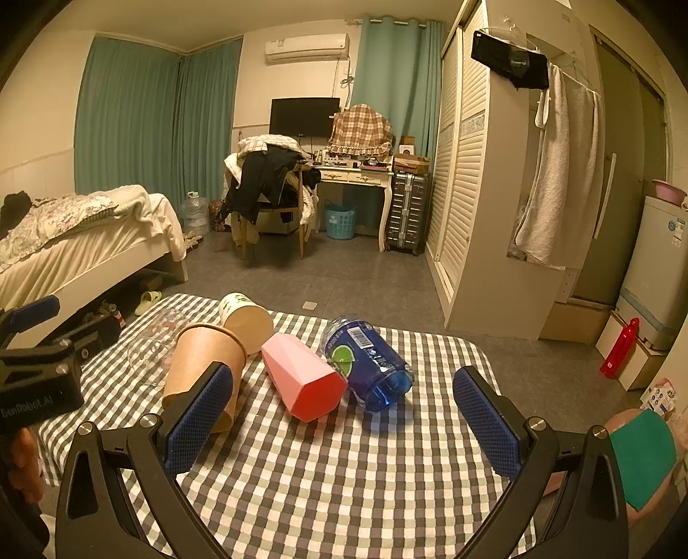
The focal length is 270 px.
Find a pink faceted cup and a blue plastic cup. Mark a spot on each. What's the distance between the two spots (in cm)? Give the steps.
Pink faceted cup: at (303, 376), depth ≈ 23.1 cm
Blue plastic cup: at (369, 363), depth ≈ 25.3 cm
Difference across the image ≈ 6.3 cm
Depth difference = 25.3 - 23.1 = 2.2 cm
Distance = √(difference across the image² + depth difference²) = √(6.3² + 2.2²) = 6.7 cm
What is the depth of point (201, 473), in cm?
17.1
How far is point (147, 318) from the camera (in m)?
0.36
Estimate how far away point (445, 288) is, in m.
1.48
